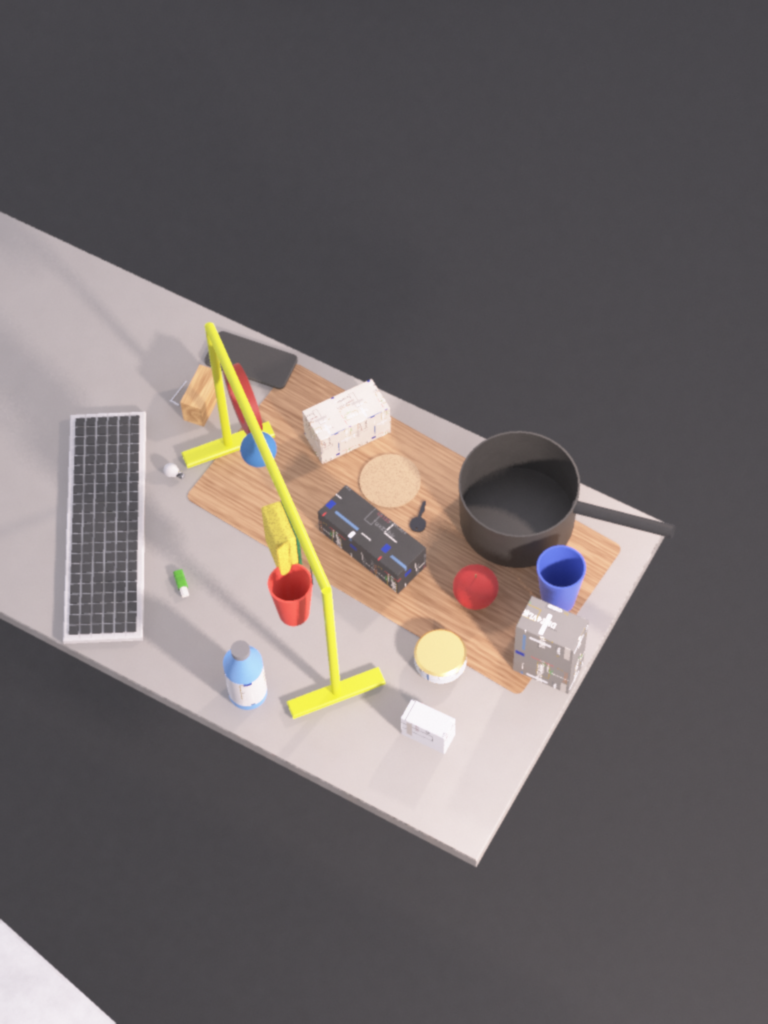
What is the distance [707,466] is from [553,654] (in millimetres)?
1377

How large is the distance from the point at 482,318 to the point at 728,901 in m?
1.42

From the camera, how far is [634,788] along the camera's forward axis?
450.1cm

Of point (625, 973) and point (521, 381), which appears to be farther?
point (521, 381)

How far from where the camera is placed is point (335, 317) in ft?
16.59

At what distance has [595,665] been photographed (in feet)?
15.20

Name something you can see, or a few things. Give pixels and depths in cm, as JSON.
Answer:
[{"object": "box", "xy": [550, 644], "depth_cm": 355.6}, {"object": "can", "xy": [440, 656], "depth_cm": 367.8}]

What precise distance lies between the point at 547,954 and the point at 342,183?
73.79 inches

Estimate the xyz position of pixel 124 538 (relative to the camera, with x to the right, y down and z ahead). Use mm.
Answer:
(-435, 44, 3818)

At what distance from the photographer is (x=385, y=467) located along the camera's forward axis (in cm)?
388.6

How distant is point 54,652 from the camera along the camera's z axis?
467.2cm

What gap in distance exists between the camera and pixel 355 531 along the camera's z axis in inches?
147.84

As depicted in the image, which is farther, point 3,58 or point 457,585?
point 3,58

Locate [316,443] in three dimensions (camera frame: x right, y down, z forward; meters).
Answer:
(-0.115, -0.116, 3.865)

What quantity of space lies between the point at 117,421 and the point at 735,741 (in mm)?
1451

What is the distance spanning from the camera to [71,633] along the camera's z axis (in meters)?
3.73

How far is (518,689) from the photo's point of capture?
145.11 inches

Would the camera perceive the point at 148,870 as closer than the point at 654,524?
No
